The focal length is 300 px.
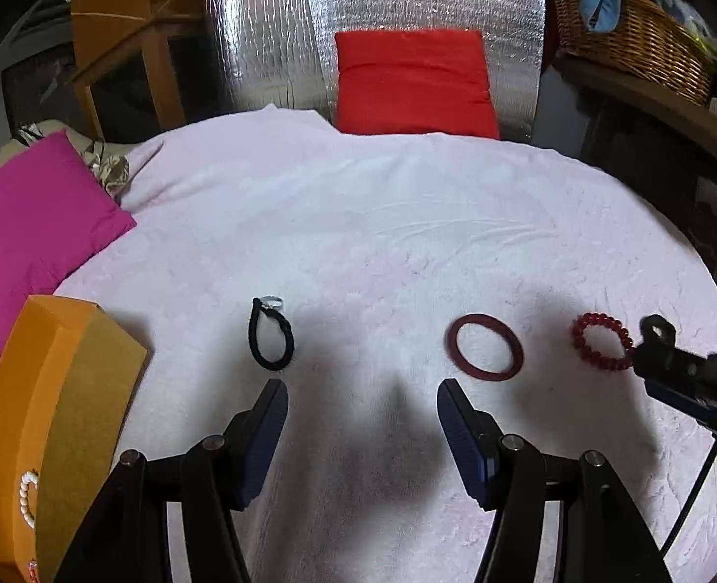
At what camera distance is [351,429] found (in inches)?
6.11

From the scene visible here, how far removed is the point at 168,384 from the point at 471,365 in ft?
0.69

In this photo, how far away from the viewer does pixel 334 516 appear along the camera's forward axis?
121 mm

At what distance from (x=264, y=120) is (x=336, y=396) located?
53.6 centimetres

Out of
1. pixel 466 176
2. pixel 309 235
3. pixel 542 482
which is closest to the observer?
pixel 542 482

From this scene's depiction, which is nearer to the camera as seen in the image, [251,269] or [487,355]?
[487,355]

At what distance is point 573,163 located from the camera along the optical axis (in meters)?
0.45

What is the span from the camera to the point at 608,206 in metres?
0.33

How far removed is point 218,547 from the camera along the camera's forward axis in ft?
0.12

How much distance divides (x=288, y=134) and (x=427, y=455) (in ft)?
1.73

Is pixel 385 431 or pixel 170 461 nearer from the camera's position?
pixel 170 461

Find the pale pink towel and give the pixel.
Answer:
(361, 207)

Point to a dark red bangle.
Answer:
(485, 347)

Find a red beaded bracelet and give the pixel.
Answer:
[603,336]

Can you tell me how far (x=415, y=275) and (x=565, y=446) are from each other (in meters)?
0.17

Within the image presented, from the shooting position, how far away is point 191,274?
0.27 metres

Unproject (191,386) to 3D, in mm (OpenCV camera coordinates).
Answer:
(-118, 66, 180)

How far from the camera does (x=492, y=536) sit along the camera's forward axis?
43mm

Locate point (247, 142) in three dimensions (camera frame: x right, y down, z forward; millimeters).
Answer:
(-201, -273, 473)

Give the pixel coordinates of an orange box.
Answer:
(49, 412)

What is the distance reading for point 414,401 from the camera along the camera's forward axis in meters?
0.16
